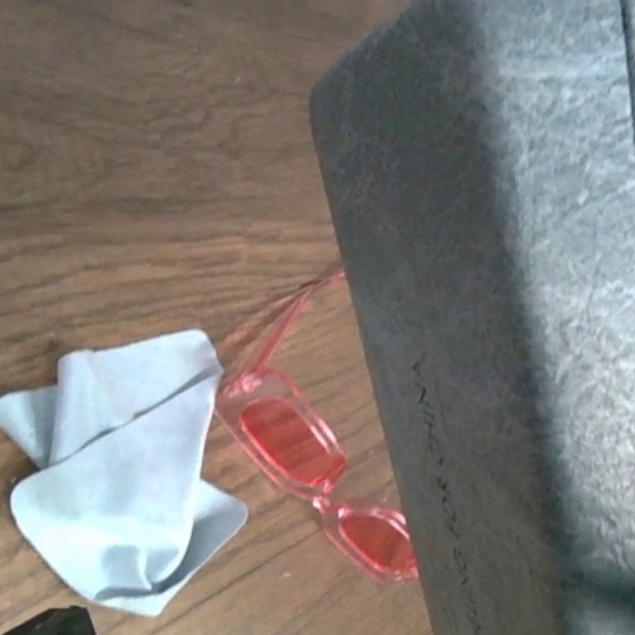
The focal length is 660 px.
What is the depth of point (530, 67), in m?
0.065
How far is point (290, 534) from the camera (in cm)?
32.1
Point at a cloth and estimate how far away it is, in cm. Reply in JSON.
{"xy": [117, 509], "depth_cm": 24.5}
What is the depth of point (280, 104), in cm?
37.7
